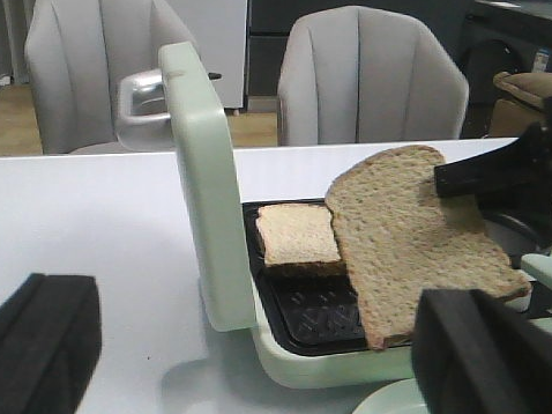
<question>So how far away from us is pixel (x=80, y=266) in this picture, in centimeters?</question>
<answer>Looking through the camera, pixel (x=80, y=266) is about 60.9 centimeters away.</answer>
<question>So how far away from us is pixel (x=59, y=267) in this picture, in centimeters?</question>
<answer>Looking through the camera, pixel (x=59, y=267) is about 60.6 centimeters away.</answer>
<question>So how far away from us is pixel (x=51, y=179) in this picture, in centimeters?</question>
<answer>Looking through the camera, pixel (x=51, y=179) is about 79.1 centimeters away.</answer>
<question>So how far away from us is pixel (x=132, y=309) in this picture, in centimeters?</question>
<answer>Looking through the camera, pixel (x=132, y=309) is about 54.8 centimeters away.</answer>
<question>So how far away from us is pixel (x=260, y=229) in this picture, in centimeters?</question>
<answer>Looking through the camera, pixel (x=260, y=229) is about 55.1 centimeters away.</answer>
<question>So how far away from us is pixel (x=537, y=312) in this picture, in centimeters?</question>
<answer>Looking through the camera, pixel (x=537, y=312) is about 48.6 centimeters away.</answer>
